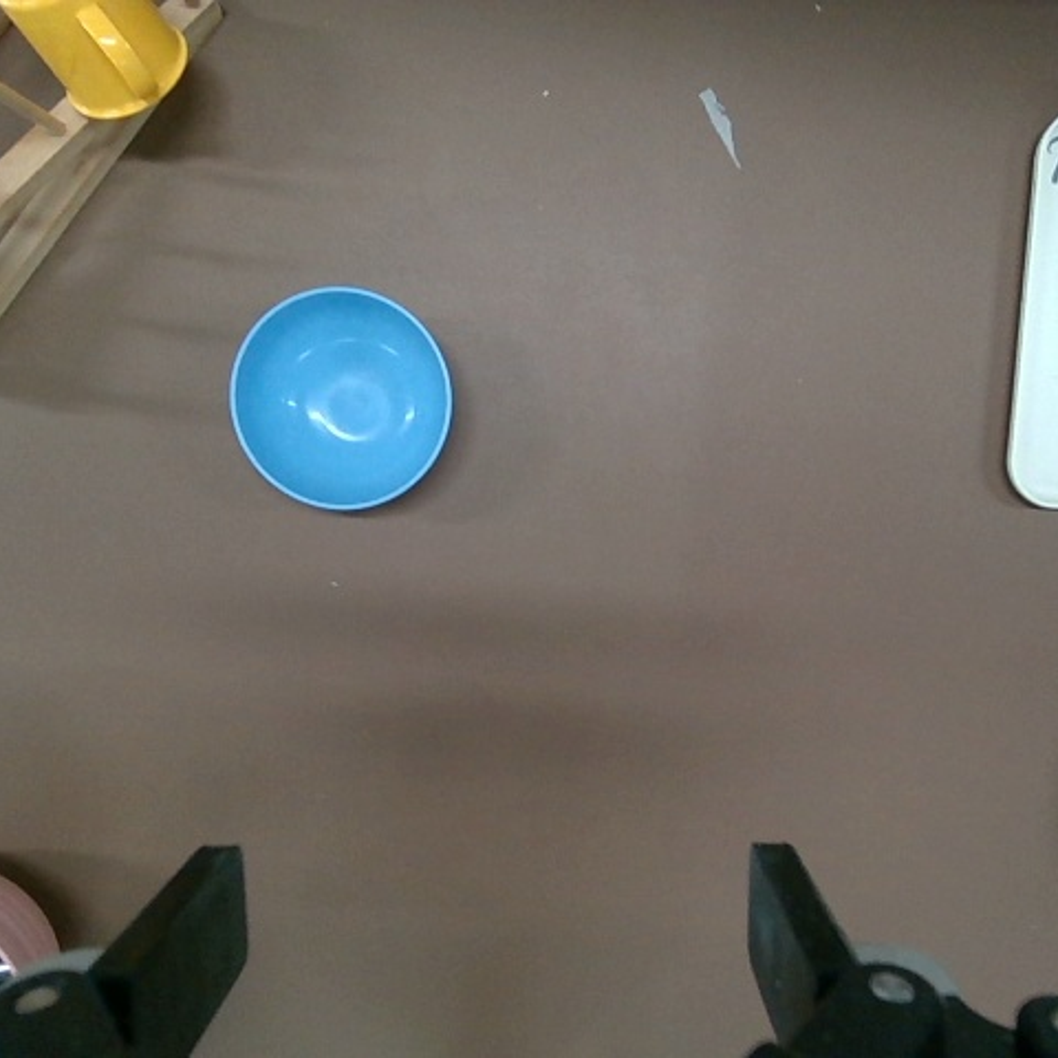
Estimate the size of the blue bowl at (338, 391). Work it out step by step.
Real size ≈ 13.7 cm
Edges: (340, 287), (340, 510)
Size in the image = 510 - 287 = 223 px
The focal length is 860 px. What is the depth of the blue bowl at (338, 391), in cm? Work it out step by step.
Depth = focal length · real size / size in the image = 860 · 13.7 / 223 = 52.8 cm
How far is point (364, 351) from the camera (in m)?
0.546
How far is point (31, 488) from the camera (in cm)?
56.8
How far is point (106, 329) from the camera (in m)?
0.556
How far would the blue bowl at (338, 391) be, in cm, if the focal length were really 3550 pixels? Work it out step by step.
Depth = focal length · real size / size in the image = 3550 · 13.7 / 223 = 218.1 cm
